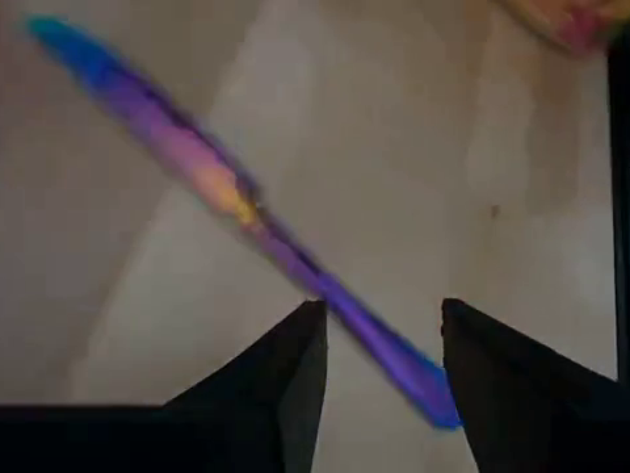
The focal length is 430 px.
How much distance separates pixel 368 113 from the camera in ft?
0.722

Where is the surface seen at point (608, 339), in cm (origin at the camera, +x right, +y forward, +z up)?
(17.2, 23.6, -6.0)

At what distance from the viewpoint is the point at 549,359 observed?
6.9cm

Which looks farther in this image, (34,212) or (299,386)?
(34,212)

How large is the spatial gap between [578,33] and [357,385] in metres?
0.301

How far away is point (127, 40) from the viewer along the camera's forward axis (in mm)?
183

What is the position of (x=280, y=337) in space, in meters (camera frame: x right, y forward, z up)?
(-0.007, 0.081, -0.019)

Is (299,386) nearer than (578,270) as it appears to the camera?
Yes

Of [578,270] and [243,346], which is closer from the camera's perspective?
[243,346]

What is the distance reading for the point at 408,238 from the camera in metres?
0.204

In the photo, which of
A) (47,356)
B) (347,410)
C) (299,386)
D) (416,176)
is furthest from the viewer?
(416,176)

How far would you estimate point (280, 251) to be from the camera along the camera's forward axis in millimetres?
178

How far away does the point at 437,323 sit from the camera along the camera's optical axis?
7.68 inches

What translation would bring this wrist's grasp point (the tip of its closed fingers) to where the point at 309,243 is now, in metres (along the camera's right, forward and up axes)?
(-0.020, 0.075, 0.017)

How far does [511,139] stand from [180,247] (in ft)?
0.682

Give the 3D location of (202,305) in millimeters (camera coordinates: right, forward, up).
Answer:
(-41, 160, -25)

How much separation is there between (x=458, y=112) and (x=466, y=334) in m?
0.195

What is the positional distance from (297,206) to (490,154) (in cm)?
13.1

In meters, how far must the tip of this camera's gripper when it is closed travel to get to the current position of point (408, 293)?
0.090

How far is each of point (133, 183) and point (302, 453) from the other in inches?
4.93

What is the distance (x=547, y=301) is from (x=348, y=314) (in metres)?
0.124

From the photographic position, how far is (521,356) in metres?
0.070

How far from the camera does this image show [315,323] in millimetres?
88

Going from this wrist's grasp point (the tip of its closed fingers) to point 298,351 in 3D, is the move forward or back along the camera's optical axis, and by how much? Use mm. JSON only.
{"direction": "back", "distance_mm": 34}

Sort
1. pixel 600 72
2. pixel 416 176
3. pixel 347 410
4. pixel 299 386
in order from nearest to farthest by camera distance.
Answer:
pixel 299 386
pixel 347 410
pixel 416 176
pixel 600 72

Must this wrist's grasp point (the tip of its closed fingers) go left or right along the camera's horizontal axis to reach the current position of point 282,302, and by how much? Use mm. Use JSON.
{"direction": "left", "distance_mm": 30}

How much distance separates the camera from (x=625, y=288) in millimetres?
256
